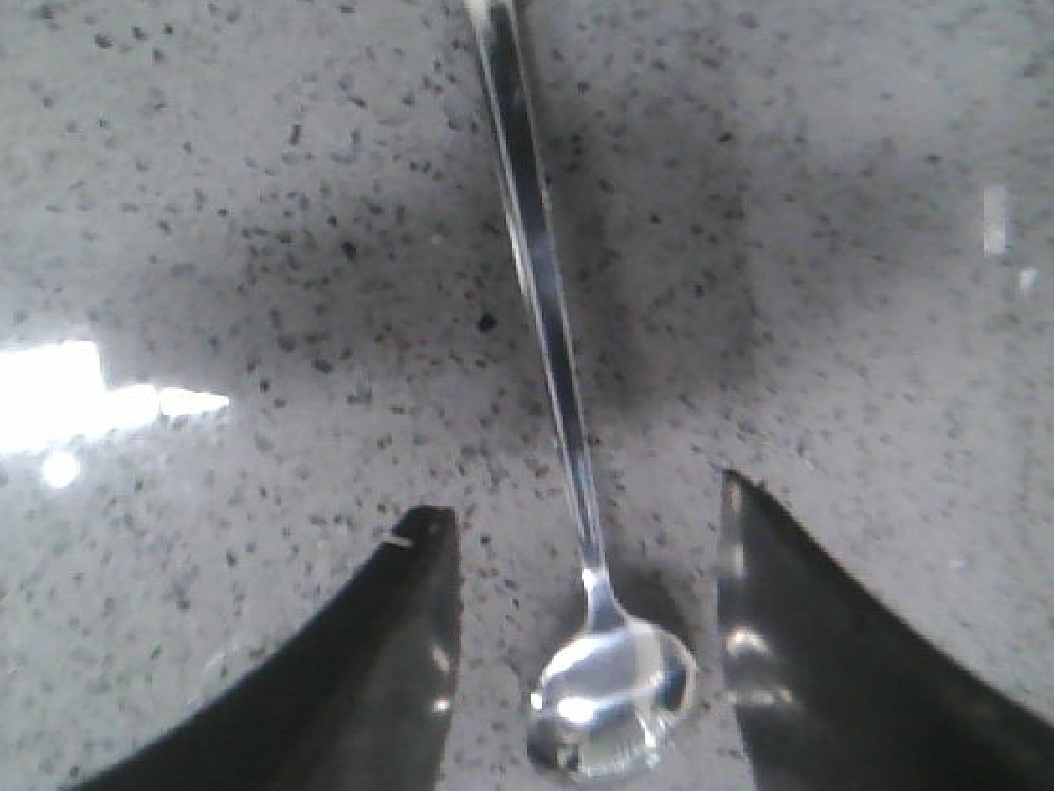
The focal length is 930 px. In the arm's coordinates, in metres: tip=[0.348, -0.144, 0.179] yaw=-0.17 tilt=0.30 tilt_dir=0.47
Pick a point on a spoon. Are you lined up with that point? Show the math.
Spoon: at (611, 699)
Where the gripper would land: (518, 431)
Offset right in the picture ≈ 0.017 m
Offset up in the picture ≈ -0.058 m
Picture right, in the arm's axes = (cos(yaw), sin(yaw)) = (cos(-0.17), sin(-0.17)) = (0.986, -0.169)
Picture up, in the arm's axes = (-sin(yaw), cos(yaw)) = (0.169, 0.986)
Move = offset right × picture right + offset up × picture up = 0.017 × (0.986, -0.169) + (-0.058) × (0.169, 0.986) = (0.007, -0.060) m
Goal = tip + move = (0.348, -0.144) + (0.007, -0.060) = (0.355, -0.204) m
Length of the move = √(0.007² + (-0.060)²) = 0.060 m
Lined up (within 0.02 m)? 0.060 ≥ 0.02, so no
